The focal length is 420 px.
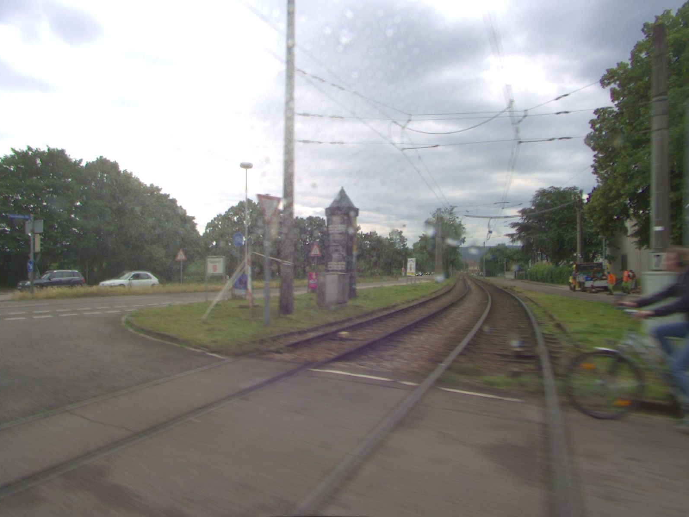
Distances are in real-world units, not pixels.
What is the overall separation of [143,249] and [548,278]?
176ft

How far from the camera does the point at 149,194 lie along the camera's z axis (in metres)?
50.8

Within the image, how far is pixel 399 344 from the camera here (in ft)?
32.4

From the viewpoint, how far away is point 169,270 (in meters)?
56.3

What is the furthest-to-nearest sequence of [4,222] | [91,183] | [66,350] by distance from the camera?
[91,183], [4,222], [66,350]

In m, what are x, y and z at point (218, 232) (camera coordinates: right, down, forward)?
(-20.28, -3.92, 66.65)

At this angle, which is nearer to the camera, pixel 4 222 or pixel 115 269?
pixel 4 222

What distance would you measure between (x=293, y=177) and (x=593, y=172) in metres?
37.1

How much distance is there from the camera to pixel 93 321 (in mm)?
10964

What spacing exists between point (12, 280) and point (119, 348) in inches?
1752

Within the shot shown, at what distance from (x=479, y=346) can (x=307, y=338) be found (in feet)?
13.1

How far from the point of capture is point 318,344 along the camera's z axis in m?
9.85

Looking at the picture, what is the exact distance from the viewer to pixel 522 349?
31.8 ft

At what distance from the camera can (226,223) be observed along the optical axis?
67230 mm

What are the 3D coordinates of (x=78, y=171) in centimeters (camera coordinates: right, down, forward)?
(-2788, -875, 4276)

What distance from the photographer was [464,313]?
17521 millimetres

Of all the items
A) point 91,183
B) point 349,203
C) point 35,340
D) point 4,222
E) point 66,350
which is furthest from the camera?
point 91,183

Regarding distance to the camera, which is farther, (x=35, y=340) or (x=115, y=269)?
(x=115, y=269)

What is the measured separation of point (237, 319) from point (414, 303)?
1302 cm

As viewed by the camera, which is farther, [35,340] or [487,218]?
[487,218]

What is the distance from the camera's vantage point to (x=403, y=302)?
21669 millimetres

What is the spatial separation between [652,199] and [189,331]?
123 ft

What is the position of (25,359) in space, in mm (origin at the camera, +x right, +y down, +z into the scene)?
(-5130, 1562, 6461)
